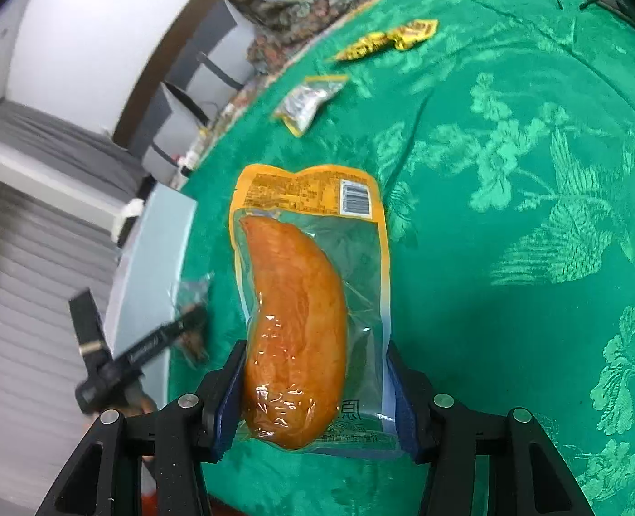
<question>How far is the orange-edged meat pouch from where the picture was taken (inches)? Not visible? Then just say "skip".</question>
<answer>4.1</answer>
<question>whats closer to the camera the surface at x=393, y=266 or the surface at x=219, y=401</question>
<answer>surface at x=219, y=401</answer>
